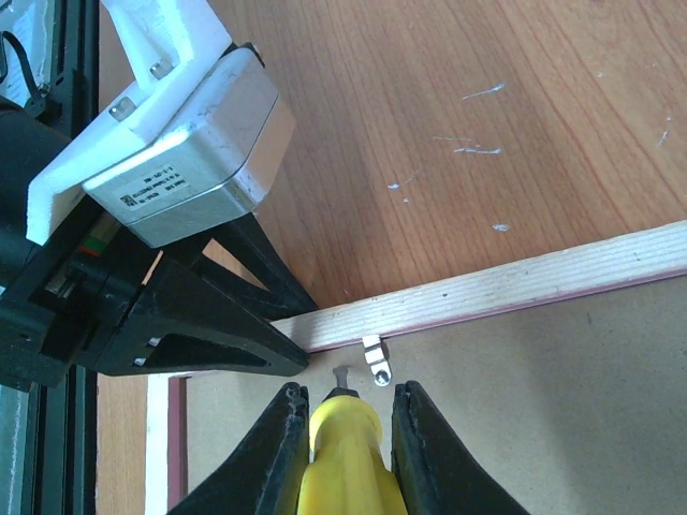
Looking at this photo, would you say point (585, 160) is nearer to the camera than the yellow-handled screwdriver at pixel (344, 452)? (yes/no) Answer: no
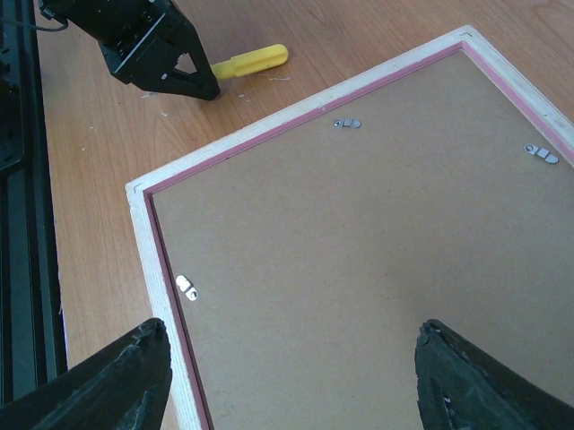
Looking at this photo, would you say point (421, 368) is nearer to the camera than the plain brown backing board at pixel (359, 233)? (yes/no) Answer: yes
